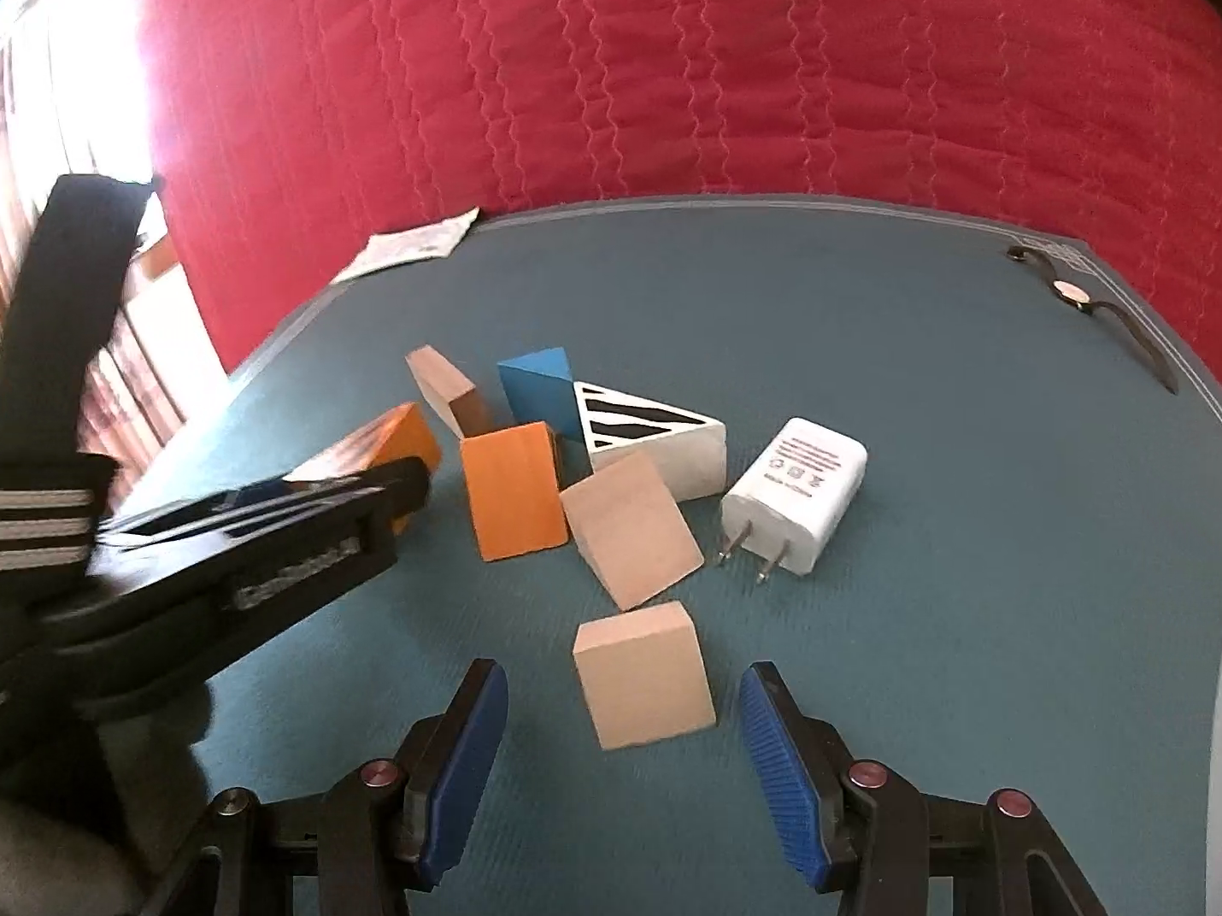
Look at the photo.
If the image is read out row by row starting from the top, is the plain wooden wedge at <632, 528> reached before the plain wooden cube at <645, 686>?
Yes
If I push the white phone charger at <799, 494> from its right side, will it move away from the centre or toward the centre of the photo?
Toward the centre
